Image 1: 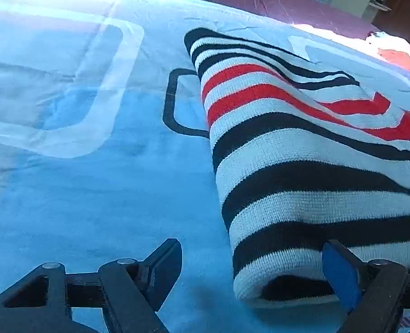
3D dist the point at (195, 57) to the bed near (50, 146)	16.0 cm
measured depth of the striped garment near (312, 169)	17.2 cm
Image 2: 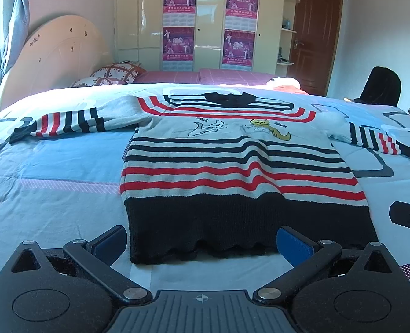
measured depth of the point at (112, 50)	238.5 cm
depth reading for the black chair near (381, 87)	212.8 cm
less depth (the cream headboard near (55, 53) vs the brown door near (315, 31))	the cream headboard
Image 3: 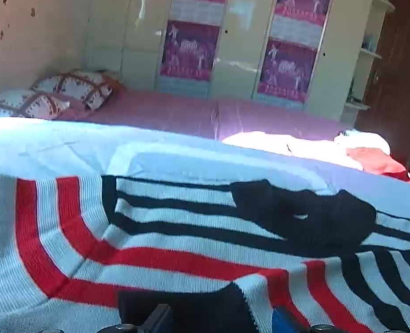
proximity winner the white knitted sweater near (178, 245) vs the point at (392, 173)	the white knitted sweater near (178, 245)
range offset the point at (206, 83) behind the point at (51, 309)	240.0 cm
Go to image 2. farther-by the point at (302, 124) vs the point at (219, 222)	27.2 cm
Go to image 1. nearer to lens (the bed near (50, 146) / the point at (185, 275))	the point at (185, 275)
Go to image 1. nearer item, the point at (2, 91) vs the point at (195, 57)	the point at (2, 91)
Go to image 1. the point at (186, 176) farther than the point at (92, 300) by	12.7 cm
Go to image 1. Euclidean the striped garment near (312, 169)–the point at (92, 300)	12.7 cm
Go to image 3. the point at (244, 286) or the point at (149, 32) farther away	the point at (149, 32)
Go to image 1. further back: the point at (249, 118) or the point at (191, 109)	the point at (191, 109)
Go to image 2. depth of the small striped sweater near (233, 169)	36.8 cm
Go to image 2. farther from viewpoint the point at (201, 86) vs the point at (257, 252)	the point at (201, 86)
